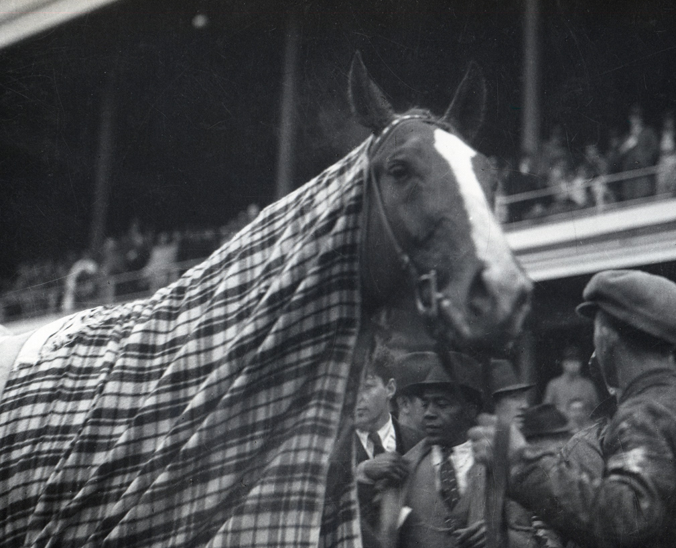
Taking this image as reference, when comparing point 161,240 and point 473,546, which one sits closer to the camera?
point 473,546

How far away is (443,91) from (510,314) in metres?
1.00

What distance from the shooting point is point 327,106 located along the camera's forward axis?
11.4 ft

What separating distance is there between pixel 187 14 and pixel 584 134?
1.89 metres

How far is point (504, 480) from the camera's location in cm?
301

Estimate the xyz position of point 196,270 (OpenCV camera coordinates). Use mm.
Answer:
(-611, -13, 3498)

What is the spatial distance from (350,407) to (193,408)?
0.61 metres

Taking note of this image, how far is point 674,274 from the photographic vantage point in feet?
10.0

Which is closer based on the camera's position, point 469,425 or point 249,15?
point 469,425

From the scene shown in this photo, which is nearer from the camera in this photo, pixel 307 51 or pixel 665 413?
pixel 665 413

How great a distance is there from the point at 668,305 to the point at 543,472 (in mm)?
791

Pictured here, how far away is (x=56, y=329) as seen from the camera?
3632mm

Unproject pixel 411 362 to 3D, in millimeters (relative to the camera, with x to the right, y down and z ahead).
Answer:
(285, 346, 3131)

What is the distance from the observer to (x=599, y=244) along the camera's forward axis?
3164mm

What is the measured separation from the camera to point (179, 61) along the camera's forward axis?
375cm

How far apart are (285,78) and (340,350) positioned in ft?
4.21

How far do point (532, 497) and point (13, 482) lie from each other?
81.1 inches

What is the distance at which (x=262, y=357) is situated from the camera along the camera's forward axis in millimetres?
3131

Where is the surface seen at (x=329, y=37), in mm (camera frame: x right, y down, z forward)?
(-35, -1029, 3494)

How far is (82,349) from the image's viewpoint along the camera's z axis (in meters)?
3.43

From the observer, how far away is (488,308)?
2988 mm
